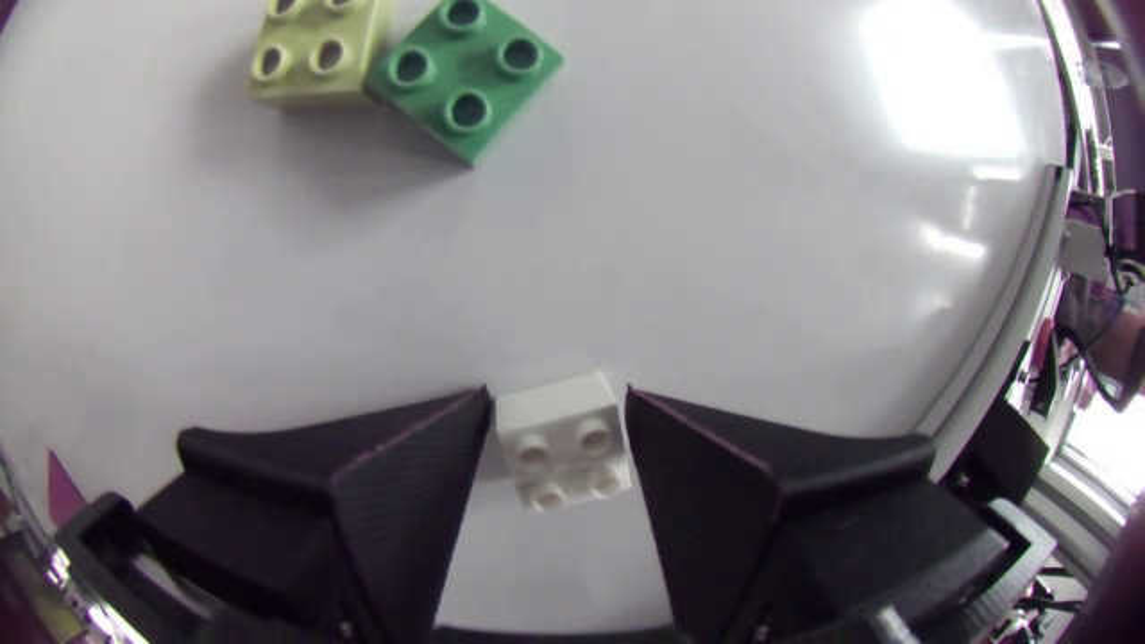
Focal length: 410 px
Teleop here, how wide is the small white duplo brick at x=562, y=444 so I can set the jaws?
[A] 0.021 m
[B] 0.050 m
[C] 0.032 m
C
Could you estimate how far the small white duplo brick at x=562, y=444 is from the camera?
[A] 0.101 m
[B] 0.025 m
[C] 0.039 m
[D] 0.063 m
A
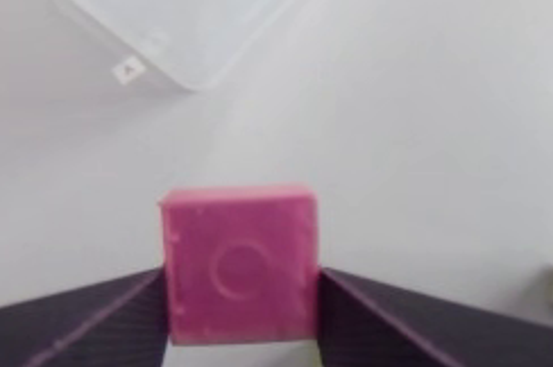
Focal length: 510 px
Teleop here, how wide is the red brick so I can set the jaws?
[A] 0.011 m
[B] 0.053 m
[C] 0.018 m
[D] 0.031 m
D
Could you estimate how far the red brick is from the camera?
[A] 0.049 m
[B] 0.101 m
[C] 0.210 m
B
